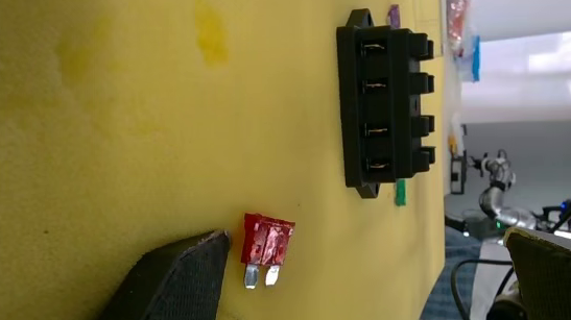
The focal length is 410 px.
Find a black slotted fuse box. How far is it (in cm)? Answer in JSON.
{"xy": [386, 106], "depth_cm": 16.9}
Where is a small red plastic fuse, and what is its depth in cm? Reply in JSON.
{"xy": [267, 245], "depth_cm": 10.5}
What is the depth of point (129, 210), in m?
0.072
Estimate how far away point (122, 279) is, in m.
0.071
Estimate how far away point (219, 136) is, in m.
0.095
